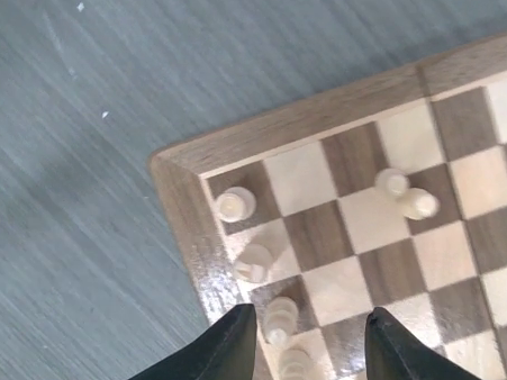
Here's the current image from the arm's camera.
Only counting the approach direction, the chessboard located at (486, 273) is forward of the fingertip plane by 75 mm.
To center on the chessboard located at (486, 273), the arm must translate right.
